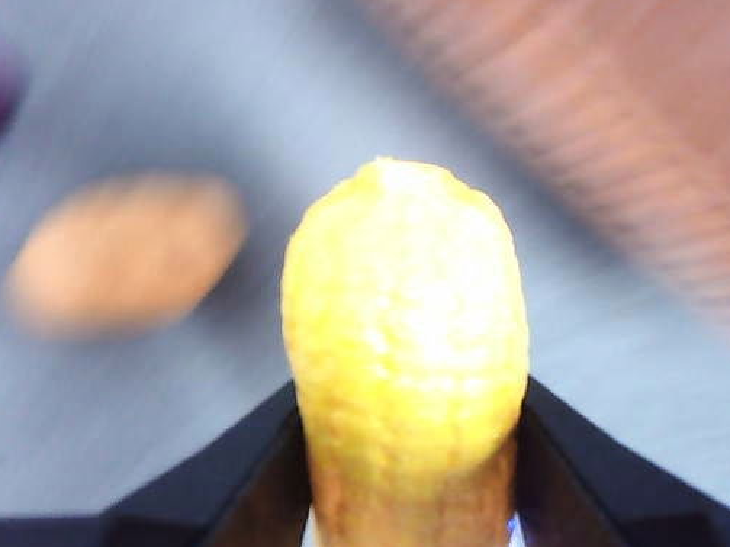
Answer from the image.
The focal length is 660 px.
depth of the yellow corn cob seen at (404, 340) (millimeters)	105
pixel (208, 32) depth (millimeters)	379
pixel (221, 528) / the yellow corn cob seen at (404, 340) distance (millimeters)	39
